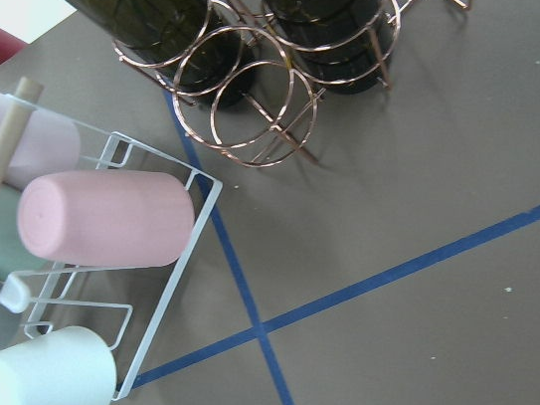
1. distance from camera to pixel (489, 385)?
The depth of pixel (489, 385) is 13.2 inches.
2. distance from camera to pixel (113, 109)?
The depth of pixel (113, 109) is 19.1 inches.
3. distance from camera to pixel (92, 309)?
The depth of pixel (92, 309) is 18.1 inches.
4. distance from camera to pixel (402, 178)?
The depth of pixel (402, 178) is 14.8 inches.
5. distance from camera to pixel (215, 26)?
The depth of pixel (215, 26) is 13.8 inches.
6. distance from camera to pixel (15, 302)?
The depth of pixel (15, 302) is 11.5 inches.
